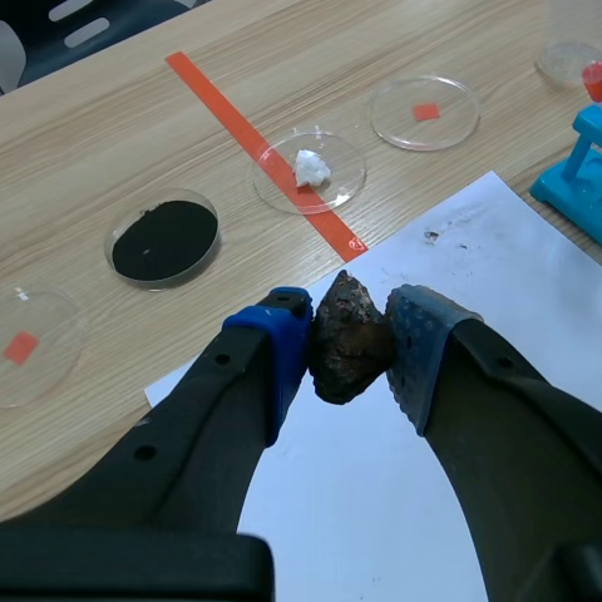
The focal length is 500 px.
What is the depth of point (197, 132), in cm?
43.8
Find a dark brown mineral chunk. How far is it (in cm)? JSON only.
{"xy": [351, 332], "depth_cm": 14.1}
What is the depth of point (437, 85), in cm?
43.6
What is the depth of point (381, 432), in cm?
28.8
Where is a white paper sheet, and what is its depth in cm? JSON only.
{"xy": [354, 507], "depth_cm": 26.9}
